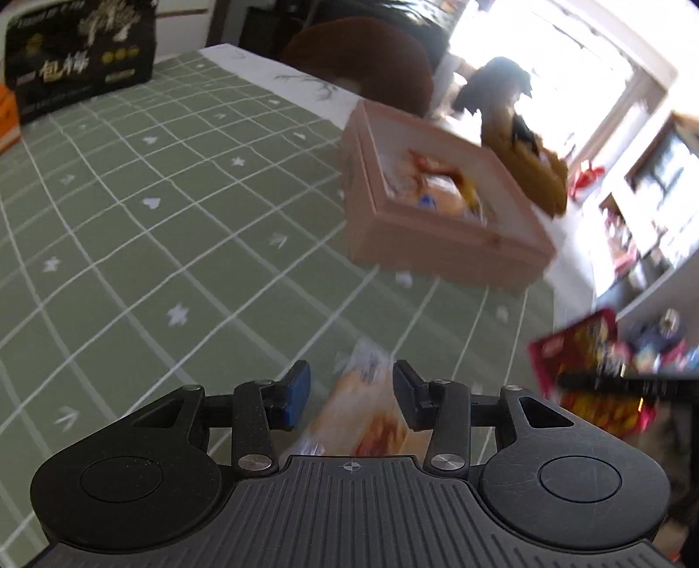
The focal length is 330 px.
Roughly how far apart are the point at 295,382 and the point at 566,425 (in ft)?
0.29

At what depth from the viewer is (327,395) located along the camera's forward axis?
185 millimetres

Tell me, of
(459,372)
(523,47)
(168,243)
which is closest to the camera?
(168,243)

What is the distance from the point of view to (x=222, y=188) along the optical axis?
10.09 inches

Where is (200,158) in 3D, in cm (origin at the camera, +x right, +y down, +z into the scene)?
(-14.2, -12.5, 27.1)

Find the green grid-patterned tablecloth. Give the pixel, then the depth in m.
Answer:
(131, 219), 0.205 m

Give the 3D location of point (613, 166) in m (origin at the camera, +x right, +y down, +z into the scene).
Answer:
(3.177, -1.479, 2.776)

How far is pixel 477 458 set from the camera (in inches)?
7.40

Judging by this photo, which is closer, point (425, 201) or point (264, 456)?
point (264, 456)

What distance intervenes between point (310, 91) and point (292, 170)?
24.1cm

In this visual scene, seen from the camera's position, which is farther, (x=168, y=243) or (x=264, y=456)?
(x=168, y=243)

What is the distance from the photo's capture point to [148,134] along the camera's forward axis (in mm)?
268

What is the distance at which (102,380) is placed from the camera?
138 millimetres

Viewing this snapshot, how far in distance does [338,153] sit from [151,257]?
240 millimetres

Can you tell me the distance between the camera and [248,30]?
1.57m

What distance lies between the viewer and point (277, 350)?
191mm

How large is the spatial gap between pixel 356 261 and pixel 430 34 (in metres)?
1.90

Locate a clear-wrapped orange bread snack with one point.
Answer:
(363, 420)

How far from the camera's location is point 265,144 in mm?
317
